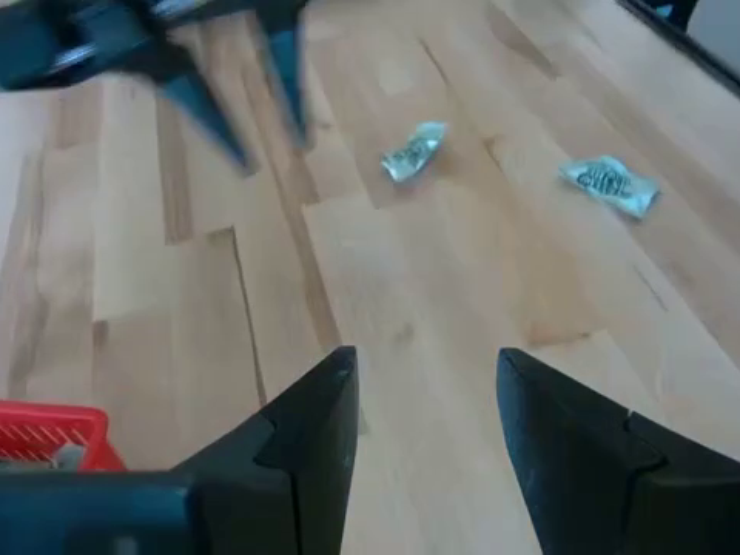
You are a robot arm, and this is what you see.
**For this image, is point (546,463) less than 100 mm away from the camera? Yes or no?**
yes

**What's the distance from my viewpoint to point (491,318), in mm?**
I'd say 259 mm.

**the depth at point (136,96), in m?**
0.412 m.

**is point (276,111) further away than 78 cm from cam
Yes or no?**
no

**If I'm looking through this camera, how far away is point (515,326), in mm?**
The depth is 255 mm.

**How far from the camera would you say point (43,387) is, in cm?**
Its depth is about 26.1 cm.

